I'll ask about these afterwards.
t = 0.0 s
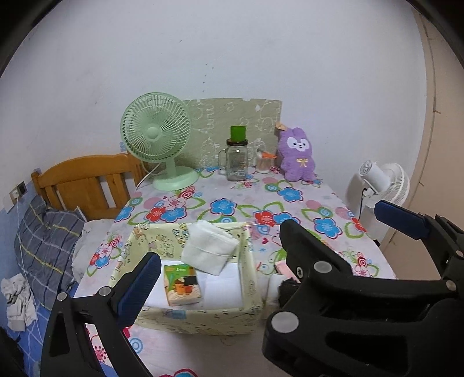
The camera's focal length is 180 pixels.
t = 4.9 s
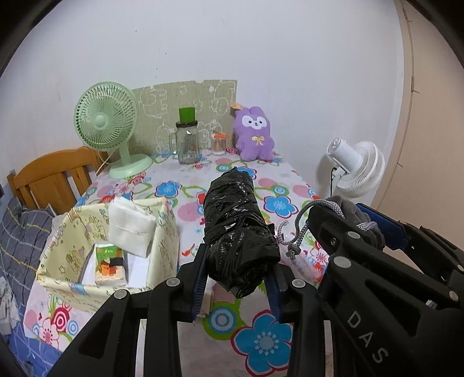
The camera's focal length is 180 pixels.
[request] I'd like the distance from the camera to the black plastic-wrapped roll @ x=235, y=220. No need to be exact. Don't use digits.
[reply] twelve centimetres
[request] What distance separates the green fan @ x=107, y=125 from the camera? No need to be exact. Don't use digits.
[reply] thirty-seven centimetres
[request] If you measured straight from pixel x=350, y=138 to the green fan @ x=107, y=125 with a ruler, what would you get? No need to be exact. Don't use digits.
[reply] one hundred seven centimetres
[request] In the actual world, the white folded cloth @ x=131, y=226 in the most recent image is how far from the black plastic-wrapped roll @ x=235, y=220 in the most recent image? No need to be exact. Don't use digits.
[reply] nineteen centimetres
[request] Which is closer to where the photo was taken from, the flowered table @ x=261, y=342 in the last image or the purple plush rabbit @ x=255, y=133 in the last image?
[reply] the flowered table
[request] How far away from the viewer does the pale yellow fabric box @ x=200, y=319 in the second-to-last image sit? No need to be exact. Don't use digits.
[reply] sixteen centimetres
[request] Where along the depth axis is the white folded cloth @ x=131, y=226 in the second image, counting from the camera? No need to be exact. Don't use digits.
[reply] twenty-three centimetres
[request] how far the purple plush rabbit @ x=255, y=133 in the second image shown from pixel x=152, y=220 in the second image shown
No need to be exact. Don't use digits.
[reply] forty-seven centimetres
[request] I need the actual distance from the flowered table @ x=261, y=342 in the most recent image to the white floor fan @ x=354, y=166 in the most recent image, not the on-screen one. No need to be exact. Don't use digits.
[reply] seventy-six centimetres
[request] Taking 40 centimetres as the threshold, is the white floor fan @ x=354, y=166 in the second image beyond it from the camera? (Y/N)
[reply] Y
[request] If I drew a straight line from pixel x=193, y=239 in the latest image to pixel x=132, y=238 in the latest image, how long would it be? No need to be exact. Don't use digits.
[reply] eleven centimetres
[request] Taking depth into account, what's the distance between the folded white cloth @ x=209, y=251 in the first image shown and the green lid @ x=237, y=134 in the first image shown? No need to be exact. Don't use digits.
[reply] forty-one centimetres
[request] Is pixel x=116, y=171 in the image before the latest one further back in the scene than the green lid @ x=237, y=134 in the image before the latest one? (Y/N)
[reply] Y
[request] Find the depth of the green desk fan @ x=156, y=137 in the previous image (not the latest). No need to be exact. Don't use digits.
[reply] forty-three centimetres
